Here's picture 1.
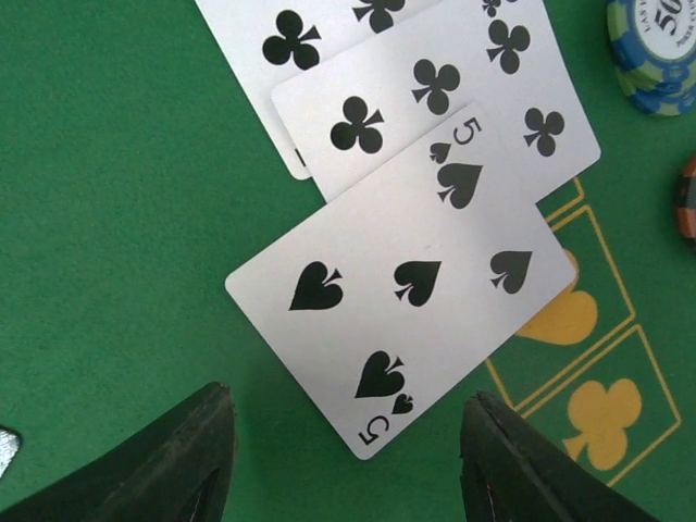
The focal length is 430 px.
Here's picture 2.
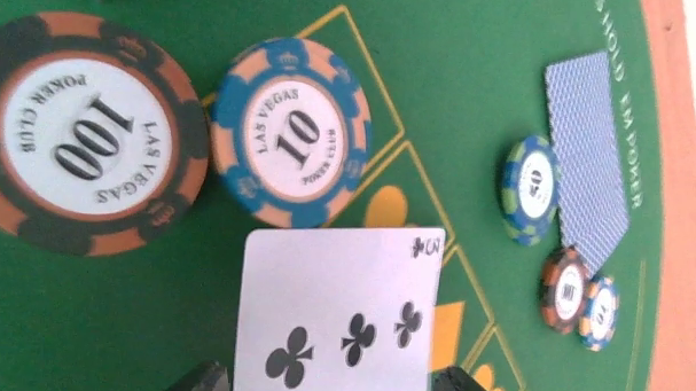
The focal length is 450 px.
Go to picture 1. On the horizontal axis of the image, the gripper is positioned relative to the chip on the left.
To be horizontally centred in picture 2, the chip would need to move right.
